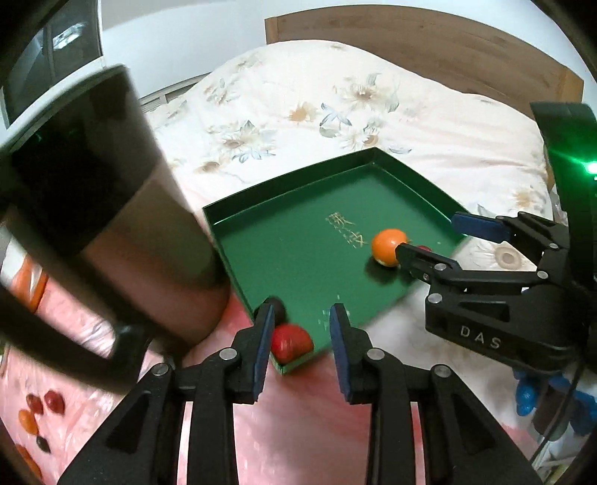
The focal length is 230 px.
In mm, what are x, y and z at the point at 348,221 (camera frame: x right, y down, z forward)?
(61, -38, 283)

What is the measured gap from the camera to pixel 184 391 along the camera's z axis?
6.1cm

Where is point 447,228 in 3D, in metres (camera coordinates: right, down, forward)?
(0.205, -0.032, 0.270)

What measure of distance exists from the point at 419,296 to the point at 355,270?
2.91 inches

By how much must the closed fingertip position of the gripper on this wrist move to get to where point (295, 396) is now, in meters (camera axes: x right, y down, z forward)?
(-0.003, 0.080, 0.025)

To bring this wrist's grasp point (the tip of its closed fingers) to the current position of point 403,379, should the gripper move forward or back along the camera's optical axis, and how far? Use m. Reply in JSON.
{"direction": "back", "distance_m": 0.071}

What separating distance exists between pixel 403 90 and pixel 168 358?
0.757 metres

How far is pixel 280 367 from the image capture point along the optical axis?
15.2 cm

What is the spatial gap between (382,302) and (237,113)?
2.042 ft

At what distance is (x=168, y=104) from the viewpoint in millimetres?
877

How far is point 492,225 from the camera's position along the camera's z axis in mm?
130

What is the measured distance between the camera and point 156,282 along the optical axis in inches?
5.35

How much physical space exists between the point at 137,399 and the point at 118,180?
105mm

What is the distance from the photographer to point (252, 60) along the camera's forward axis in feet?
2.155

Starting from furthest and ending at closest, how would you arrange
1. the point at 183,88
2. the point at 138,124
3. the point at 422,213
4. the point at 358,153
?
the point at 183,88
the point at 358,153
the point at 422,213
the point at 138,124

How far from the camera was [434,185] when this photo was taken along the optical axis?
0.282 metres

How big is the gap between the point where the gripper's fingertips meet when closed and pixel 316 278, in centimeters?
10.5

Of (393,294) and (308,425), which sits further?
(393,294)

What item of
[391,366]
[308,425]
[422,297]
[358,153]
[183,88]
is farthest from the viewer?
[183,88]

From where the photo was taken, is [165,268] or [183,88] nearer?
[165,268]

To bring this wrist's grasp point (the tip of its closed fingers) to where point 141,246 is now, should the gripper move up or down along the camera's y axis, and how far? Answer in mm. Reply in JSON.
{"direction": "up", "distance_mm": 38}

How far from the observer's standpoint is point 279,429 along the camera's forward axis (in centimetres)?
13.5

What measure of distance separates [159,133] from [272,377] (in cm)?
81.8

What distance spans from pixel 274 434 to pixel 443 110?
70.5 centimetres

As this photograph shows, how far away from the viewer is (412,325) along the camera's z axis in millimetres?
186

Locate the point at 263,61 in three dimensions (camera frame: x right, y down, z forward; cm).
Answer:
(-13.2, -69.8, 61.7)

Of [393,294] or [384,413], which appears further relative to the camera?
[393,294]
